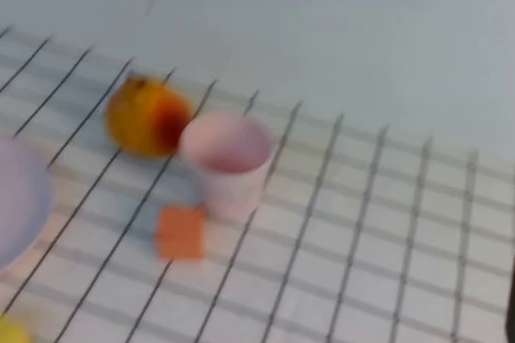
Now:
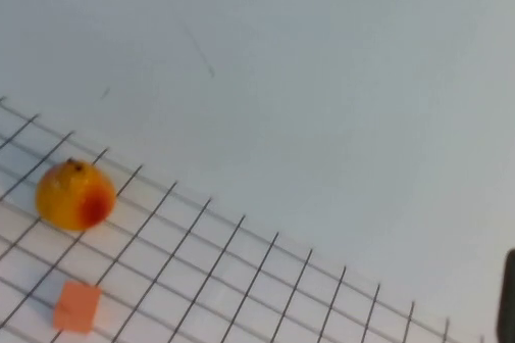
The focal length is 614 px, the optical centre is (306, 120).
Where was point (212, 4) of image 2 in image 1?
out of view
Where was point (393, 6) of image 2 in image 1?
out of view
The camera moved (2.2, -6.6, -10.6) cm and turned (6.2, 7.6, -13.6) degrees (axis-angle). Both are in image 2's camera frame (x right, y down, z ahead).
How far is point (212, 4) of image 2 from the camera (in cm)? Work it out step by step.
In image 1: out of view, so can't triangulate
Depth by eye: about 59.5 cm
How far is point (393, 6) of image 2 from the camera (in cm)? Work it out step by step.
In image 1: out of view, so can't triangulate
Depth by eye: about 54.1 cm
